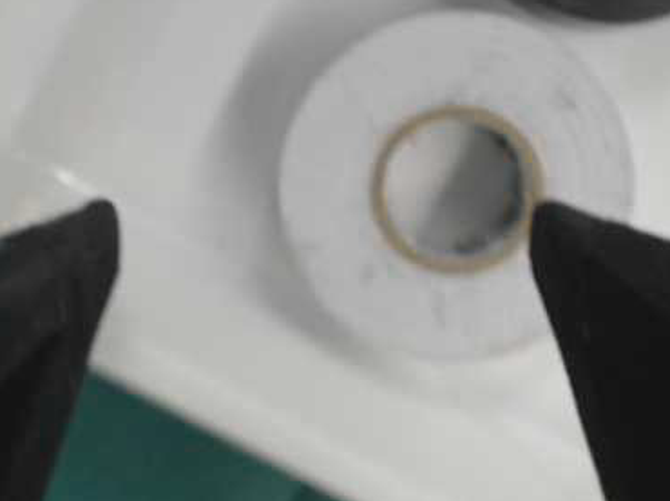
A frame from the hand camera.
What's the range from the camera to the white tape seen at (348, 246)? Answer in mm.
248 millimetres.
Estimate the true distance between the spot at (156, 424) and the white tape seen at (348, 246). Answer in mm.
66 millimetres.
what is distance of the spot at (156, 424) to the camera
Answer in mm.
272 millimetres.
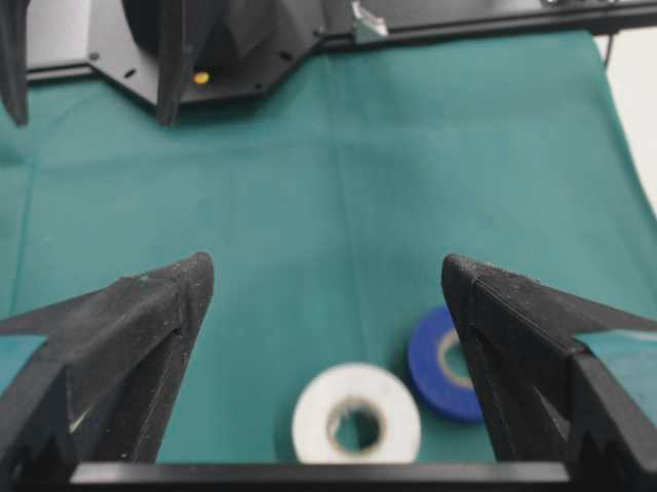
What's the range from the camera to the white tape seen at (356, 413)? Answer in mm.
413 millimetres.
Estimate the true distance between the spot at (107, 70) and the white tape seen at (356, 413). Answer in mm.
352 millimetres.
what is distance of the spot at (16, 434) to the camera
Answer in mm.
88 millimetres.
